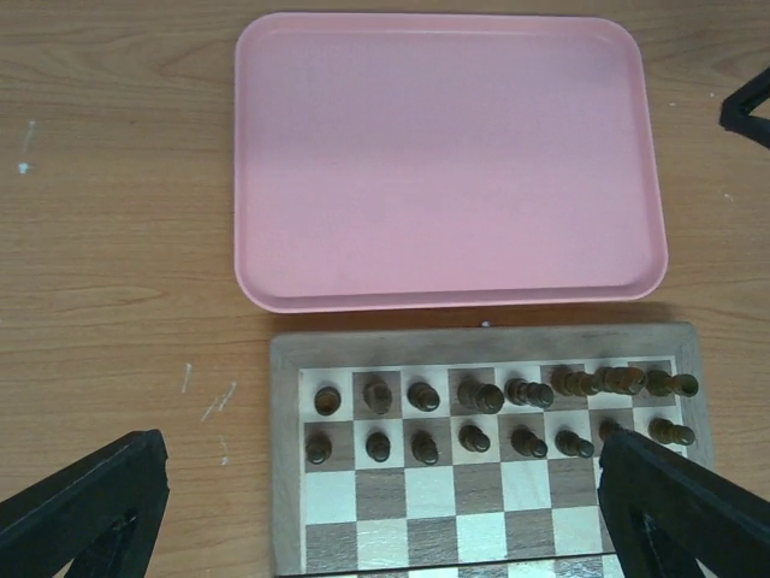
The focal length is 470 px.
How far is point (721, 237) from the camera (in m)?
0.36
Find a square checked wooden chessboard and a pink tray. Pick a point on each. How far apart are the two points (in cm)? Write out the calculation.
Square checked wooden chessboard: at (400, 514), depth ~ 28.7 cm
Pink tray: at (431, 161), depth ~ 34.7 cm
Gap in the image plane ~ 23.3 cm
Depth gap = 34.7 - 28.7 = 6.0 cm
Distance = sqrt(gap in the image plane**2 + depth gap**2) = sqrt(23.3**2 + 6.0**2) = 24.1 cm
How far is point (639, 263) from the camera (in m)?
0.35
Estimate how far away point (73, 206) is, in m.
0.32
